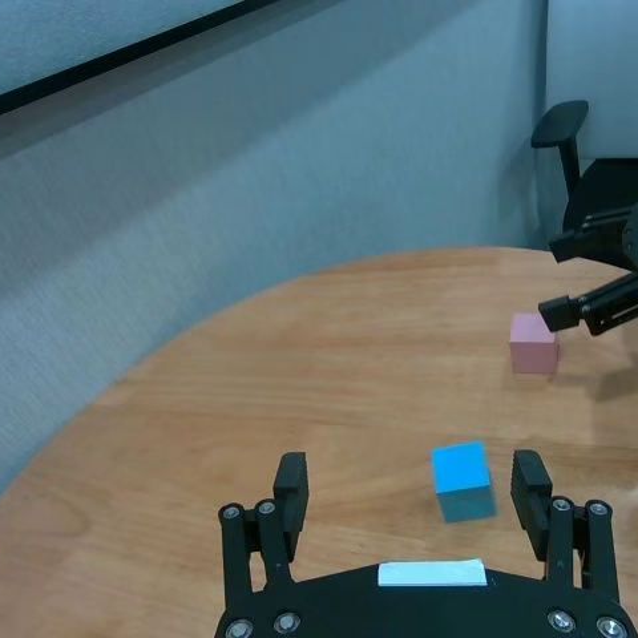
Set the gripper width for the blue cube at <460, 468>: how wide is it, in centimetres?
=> about 3.1cm
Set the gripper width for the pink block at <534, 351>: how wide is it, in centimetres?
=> about 3.1cm
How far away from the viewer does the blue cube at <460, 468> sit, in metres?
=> about 0.290m
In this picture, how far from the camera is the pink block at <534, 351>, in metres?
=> about 0.357m
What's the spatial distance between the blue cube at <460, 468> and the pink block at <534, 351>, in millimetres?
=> about 110mm
